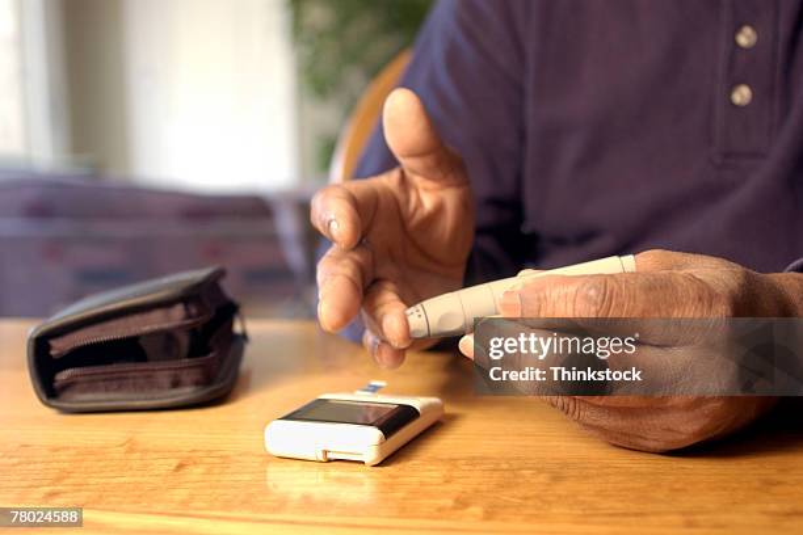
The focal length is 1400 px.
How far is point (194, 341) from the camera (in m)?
0.646
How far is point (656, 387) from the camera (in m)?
0.528
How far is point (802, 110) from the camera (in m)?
0.789
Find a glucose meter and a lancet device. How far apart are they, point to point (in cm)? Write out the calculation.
Glucose meter: pixel (350, 426), depth ≈ 55.1 cm
Lancet device: pixel (487, 299), depth ≈ 57.4 cm
Gap across the image ≈ 7.4 cm
Depth gap = 57.4 - 55.1 = 2.3 cm
Straight-line distance = sqrt(gap across the image^2 + depth gap^2) = sqrt(7.4^2 + 2.3^2) = 7.7 cm
